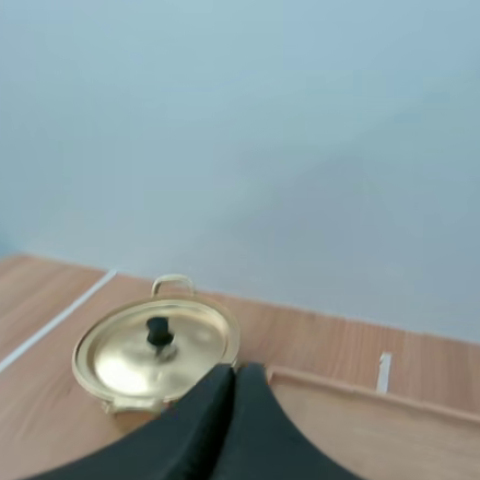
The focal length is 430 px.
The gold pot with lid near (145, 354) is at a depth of 43 cm.
